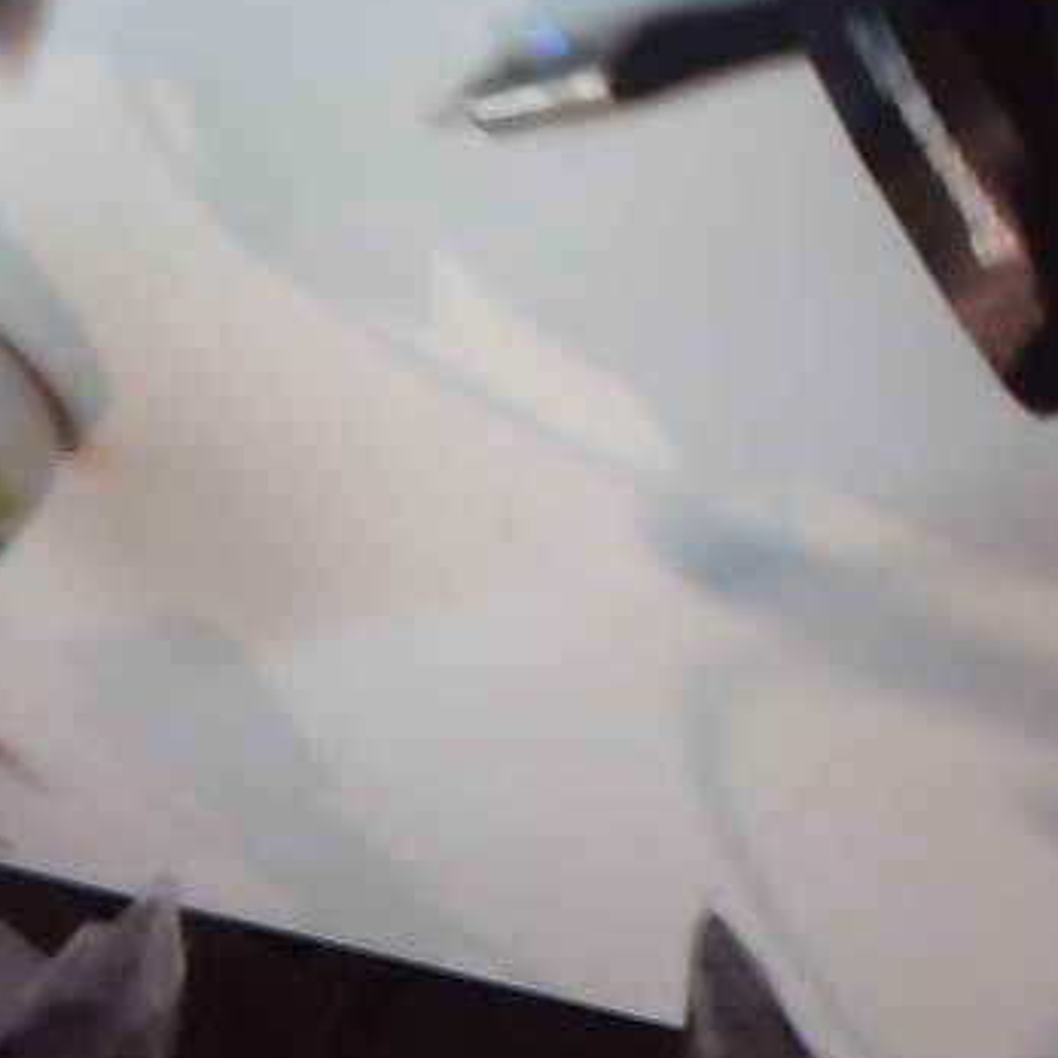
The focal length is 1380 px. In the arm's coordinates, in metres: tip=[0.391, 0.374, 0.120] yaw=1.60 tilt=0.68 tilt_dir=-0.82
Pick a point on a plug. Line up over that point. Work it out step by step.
Plug: pixel (614, 65)
Going straight down, the gripper lands at: (885, 235)
Offset right in the picture ≈ -0.027 m
Offset up in the picture ≈ 0.013 m
Picture right, in the arm's axes = (cos(yaw), sin(yaw)) = (cos(1.60), sin(1.60)) = (-0.029, 1.000)
Picture up, in the arm's axes = (-sin(yaw), cos(yaw)) = (-1.000, -0.029)
Move = offset right · picture right + offset up · picture up = -0.027 · (-0.029, 1.000) + 0.013 · (-1.000, -0.029) = (-0.012, -0.027) m
New position = tip + move = (0.391, 0.374) + (-0.012, -0.027) = (0.379, 0.347) m
Distance to move = √((-0.012)² + (-0.027)²) = 0.030 m
Lined up to begin with (within 0.02 m)? 0.030 ≥ 0.02, so no
